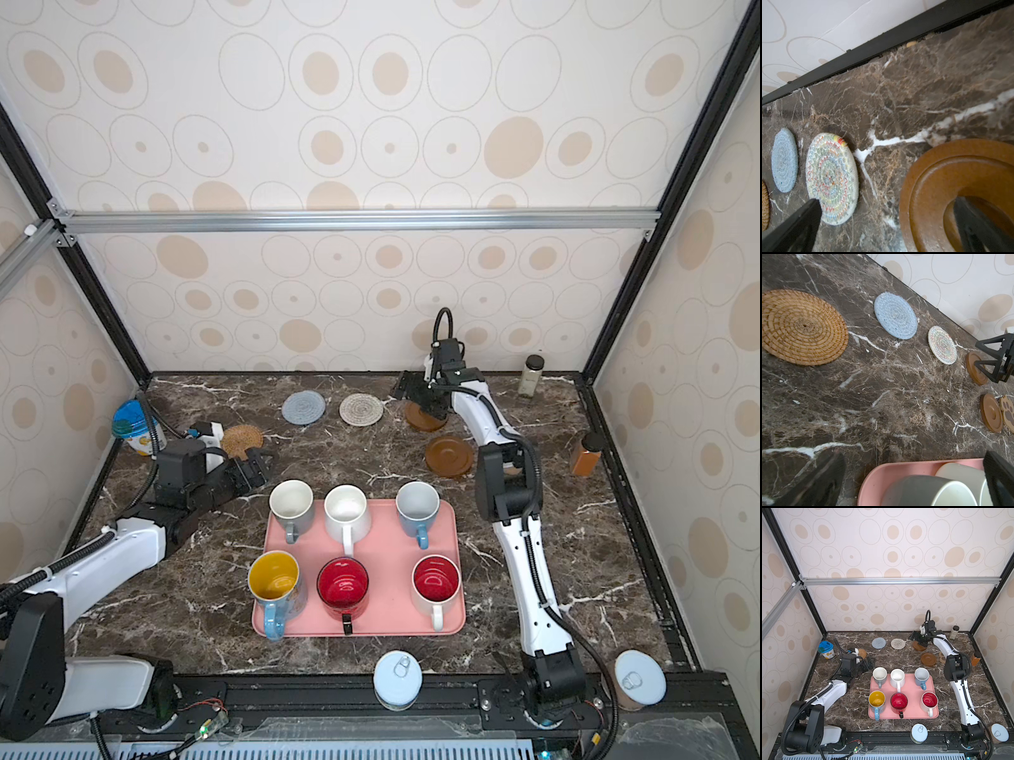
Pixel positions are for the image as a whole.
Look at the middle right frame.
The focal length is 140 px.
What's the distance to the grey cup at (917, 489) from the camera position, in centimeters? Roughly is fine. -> roughly 14 centimeters
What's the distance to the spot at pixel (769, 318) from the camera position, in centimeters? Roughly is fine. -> roughly 20 centimeters
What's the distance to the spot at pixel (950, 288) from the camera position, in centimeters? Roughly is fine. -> roughly 40 centimeters
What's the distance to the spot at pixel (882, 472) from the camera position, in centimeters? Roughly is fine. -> roughly 20 centimeters
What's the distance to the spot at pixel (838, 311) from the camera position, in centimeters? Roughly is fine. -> roughly 26 centimeters
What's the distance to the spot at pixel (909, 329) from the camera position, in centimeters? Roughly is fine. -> roughly 31 centimeters
